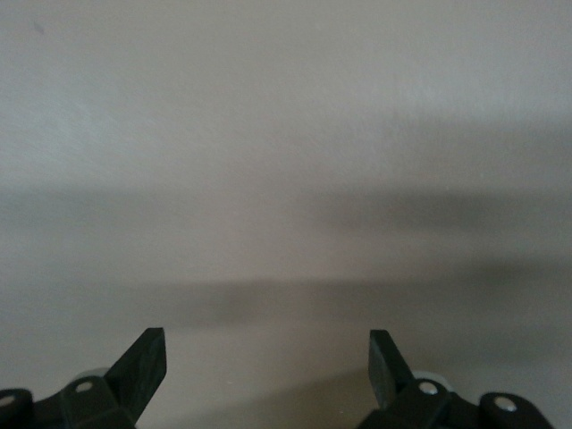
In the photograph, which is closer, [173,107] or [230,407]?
[173,107]

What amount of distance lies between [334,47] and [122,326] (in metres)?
0.258

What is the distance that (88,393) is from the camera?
3.97 inches

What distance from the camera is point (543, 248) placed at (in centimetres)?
28.3

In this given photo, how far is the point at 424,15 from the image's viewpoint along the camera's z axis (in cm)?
24.6

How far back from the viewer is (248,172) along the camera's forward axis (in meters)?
0.251

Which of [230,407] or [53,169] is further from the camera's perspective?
[230,407]

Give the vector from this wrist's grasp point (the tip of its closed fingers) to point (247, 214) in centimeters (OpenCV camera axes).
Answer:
(-2.0, -6.5, 9.2)

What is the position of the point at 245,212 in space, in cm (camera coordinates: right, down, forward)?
(-3.2, -0.4, 25.6)

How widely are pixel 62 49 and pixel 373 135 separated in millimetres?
221

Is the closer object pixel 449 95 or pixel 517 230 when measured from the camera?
pixel 449 95

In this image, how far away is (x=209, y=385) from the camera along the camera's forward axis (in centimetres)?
27.4

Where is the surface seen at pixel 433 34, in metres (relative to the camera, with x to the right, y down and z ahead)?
(0.105, -0.133, 0.248)

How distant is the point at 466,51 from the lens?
25.2 centimetres

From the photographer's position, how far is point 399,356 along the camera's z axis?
0.415ft

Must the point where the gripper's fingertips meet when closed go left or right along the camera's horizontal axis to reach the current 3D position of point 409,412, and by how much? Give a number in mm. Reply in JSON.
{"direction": "right", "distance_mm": 43}

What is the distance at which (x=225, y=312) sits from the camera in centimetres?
26.6

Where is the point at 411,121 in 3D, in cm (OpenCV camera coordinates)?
(9.1, -7.2, 25.6)

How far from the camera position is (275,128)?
0.248 metres

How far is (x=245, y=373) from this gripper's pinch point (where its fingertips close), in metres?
0.129

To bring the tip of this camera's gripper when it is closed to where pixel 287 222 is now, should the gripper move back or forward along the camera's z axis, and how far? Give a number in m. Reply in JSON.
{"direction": "forward", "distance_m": 0.095}

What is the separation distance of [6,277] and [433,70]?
1.132 ft

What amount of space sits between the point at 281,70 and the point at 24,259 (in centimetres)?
22.8

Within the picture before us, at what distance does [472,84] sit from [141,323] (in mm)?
307

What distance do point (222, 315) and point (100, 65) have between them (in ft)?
0.644
